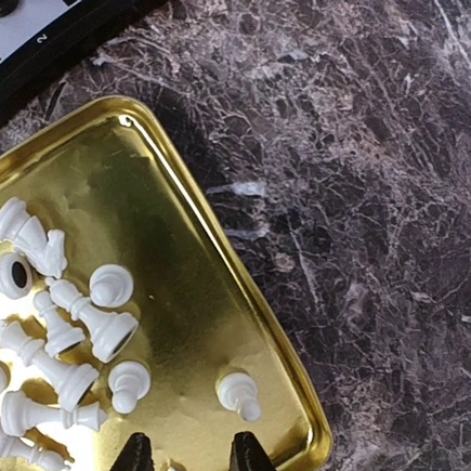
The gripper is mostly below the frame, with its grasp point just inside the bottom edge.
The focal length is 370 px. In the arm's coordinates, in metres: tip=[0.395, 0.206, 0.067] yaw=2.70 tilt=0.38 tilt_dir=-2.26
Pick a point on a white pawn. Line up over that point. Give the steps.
White pawn: at (129, 378)
Going straight down, the gripper lands at: (180, 383)
Gap right in the image: about -0.019 m
Gap up in the image: about 0.005 m
Image right, in the arm's axes = (cos(yaw), sin(yaw)) = (cos(2.70), sin(2.70)) = (-0.904, 0.427)
Image up, in the arm's axes = (-sin(yaw), cos(yaw)) = (-0.427, -0.904)
Move = gap right * image right + gap up * image up = -0.019 * (-0.904, 0.427) + 0.005 * (-0.427, -0.904) = (0.015, -0.013) m
Goal = tip + move = (0.395, 0.206) + (0.015, -0.013) = (0.410, 0.193) m
Length of the move = sqrt(0.015^2 + (-0.013)^2) = 0.01985 m
Already lined up (within 0.02 m)? 0.01985 < 0.02, so yes
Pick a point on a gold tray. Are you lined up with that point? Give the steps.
Gold tray: at (103, 175)
Going straight down, the gripper lands at: (180, 383)
Gap right in the image: about -0.028 m
Gap up in the image: about 0.080 m
Image right, in the arm's axes = (cos(yaw), sin(yaw)) = (cos(2.70), sin(2.70)) = (-0.904, 0.427)
Image up, in the arm's axes = (-sin(yaw), cos(yaw)) = (-0.427, -0.904)
Move = gap right * image right + gap up * image up = -0.028 * (-0.904, 0.427) + 0.080 * (-0.427, -0.904) = (-0.009, -0.084) m
Goal = tip + move = (0.395, 0.206) + (-0.009, -0.084) = (0.386, 0.122) m
Length of the move = sqrt((-0.009)^2 + (-0.084)^2) = 0.084 m
Lined up (within 0.02 m)? 0.084 >= 0.02, so no
